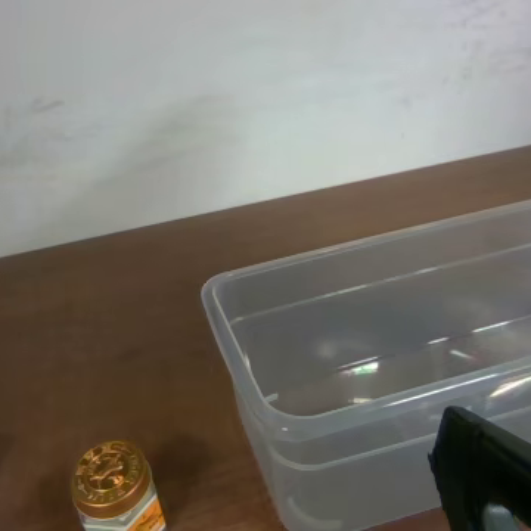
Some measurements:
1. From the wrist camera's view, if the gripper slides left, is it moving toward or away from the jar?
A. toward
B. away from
A
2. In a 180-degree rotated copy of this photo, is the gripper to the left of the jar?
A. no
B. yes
B
